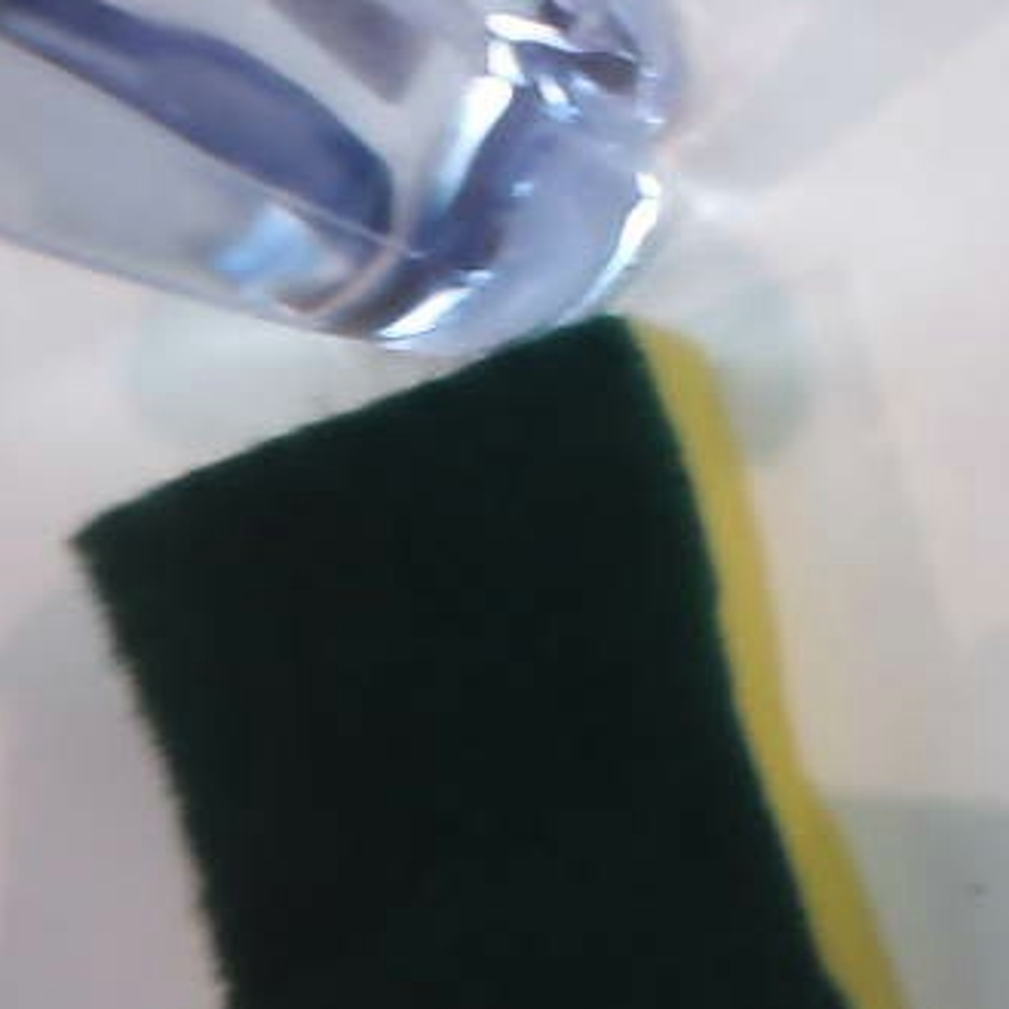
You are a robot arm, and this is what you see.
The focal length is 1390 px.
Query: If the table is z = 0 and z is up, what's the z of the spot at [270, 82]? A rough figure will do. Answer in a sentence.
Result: Measured up from the table, the spot at [270, 82] is at 7 centimeters.
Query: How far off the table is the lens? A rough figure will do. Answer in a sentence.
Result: The lens's height over the table is 16 centimeters.
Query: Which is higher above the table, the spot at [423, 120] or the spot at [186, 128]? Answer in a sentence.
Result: The one that's higher is the spot at [186, 128].
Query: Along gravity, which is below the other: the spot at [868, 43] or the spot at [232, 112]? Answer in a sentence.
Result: Of the spot at [868, 43] and the spot at [232, 112], the spot at [868, 43] is lower.
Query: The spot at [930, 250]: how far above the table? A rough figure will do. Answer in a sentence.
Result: Relative to the table, the height of the spot at [930, 250] is 0 centimeters.
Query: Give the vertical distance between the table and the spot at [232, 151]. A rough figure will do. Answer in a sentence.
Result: Measured up from the table, the spot at [232, 151] is at 7 centimeters.
